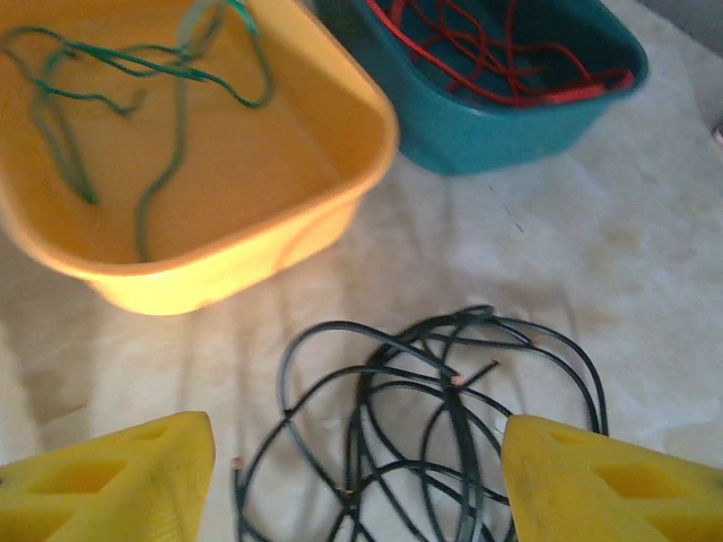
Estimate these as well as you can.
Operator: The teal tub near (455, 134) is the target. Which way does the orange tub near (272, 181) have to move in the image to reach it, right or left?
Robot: Right.
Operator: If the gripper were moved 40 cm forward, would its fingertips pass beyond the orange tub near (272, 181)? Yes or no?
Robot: Yes.
